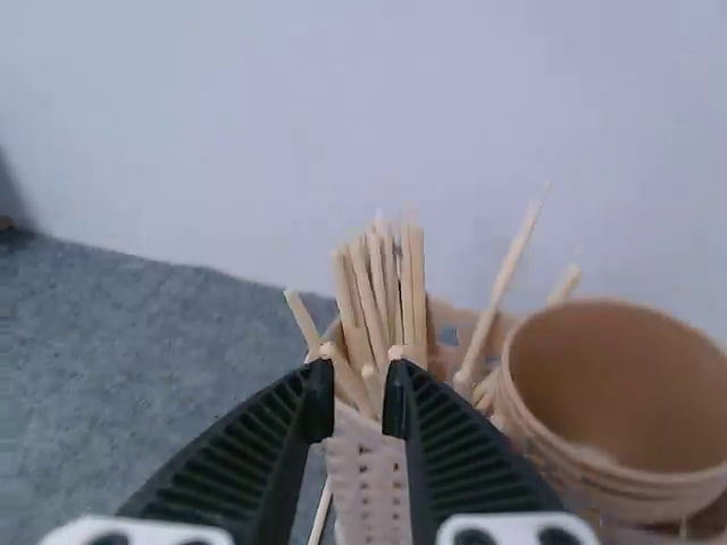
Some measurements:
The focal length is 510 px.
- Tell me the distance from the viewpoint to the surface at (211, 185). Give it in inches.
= 18.0
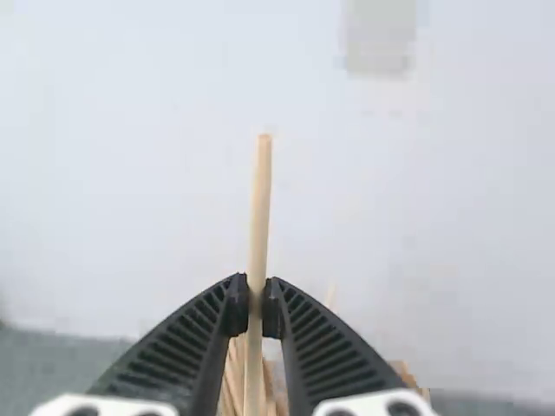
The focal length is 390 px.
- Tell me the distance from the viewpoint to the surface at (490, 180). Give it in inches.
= 13.1
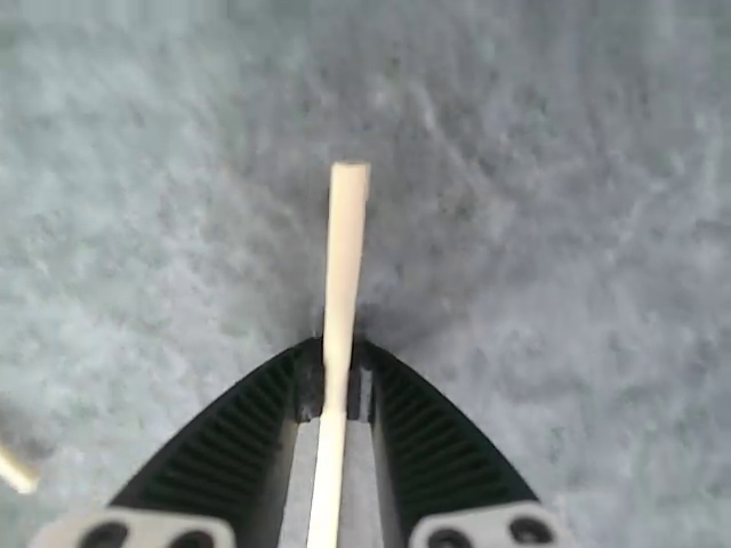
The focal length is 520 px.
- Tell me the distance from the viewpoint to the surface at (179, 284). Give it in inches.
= 4.9
